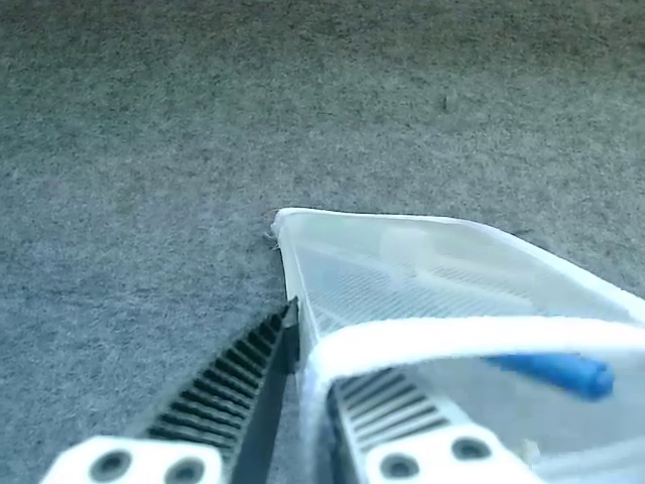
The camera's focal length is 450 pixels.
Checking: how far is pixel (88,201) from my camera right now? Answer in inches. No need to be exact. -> About 12 in
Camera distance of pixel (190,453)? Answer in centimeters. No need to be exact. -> About 8 cm
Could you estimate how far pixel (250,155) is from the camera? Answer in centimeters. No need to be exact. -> About 33 cm
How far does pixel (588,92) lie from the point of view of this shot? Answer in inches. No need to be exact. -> About 15 in
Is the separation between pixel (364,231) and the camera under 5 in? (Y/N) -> N
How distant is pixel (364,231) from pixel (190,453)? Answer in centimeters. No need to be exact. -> About 22 cm
